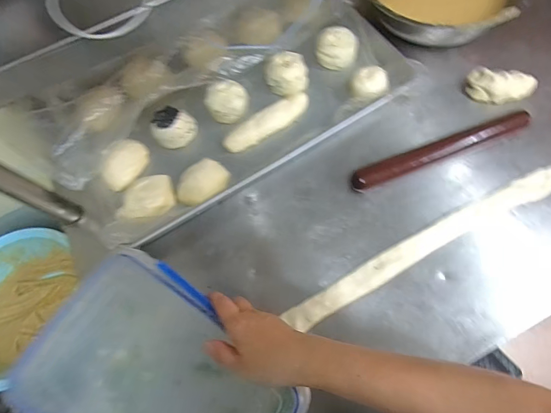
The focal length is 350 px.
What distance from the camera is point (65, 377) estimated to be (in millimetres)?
443

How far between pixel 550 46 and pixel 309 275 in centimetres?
66.9

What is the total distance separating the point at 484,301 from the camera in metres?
0.497

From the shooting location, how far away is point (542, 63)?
0.644 metres

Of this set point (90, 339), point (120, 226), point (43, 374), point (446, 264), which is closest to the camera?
point (43, 374)

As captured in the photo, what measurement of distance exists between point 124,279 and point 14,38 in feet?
1.100

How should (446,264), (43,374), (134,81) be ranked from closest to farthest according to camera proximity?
(43,374) < (446,264) < (134,81)

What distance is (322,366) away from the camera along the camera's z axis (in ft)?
1.050

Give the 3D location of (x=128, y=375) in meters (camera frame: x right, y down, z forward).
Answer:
(-0.204, 0.236, 0.498)

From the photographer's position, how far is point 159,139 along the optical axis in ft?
2.147

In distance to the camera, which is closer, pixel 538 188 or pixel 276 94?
pixel 538 188

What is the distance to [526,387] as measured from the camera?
24.9cm

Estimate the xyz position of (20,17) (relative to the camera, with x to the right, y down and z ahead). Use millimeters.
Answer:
(-315, -234, 452)

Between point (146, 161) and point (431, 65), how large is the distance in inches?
23.38

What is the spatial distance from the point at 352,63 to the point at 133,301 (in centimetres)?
58.0

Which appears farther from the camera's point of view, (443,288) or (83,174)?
(83,174)

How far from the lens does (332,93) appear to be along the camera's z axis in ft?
2.238

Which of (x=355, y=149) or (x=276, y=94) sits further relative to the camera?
(x=276, y=94)

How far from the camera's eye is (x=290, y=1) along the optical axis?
28.90 inches

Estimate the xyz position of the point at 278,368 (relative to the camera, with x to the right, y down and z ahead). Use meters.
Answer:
(0.003, 0.157, 0.334)

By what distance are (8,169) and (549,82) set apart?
35.99 inches

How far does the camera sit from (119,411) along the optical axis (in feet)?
1.573

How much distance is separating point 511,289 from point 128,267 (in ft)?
1.852
